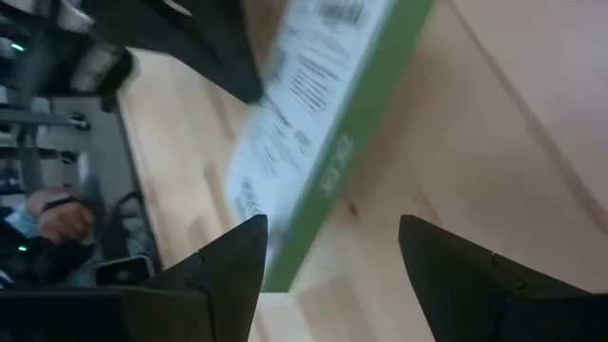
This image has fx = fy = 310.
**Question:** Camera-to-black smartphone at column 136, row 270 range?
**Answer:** 9.9 in

